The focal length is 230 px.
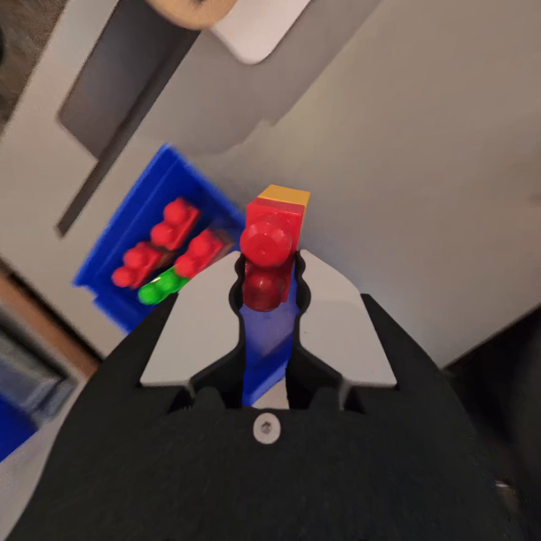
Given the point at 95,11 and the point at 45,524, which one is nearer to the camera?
the point at 45,524

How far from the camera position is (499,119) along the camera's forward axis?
269 millimetres

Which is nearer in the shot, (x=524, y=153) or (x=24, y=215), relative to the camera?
(x=524, y=153)

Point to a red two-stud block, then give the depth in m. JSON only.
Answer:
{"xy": [270, 248], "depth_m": 0.113}

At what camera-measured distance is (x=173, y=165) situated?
0.863ft

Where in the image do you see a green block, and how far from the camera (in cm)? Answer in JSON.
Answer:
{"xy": [161, 288], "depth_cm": 29.6}

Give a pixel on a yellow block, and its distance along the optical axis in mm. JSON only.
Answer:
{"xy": [288, 194], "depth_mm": 151}

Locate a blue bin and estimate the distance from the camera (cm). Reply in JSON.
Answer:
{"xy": [140, 205], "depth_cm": 27.6}

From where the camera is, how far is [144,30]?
12.32 inches

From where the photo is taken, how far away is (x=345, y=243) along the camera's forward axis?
32.5cm

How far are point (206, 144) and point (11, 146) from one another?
13.58 inches

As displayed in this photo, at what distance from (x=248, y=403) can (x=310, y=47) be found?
0.488 metres

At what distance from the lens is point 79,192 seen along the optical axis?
376 mm

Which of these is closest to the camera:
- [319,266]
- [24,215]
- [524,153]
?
[319,266]

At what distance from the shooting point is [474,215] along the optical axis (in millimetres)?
293

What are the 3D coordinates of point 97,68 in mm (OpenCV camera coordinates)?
(-253, -297, 333)

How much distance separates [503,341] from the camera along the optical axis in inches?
15.40

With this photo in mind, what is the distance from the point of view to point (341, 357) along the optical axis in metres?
0.068

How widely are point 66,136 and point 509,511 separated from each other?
92.6 cm

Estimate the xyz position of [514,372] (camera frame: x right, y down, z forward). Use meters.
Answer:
(0.401, 0.168, 0.372)

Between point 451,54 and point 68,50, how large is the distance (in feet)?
1.700
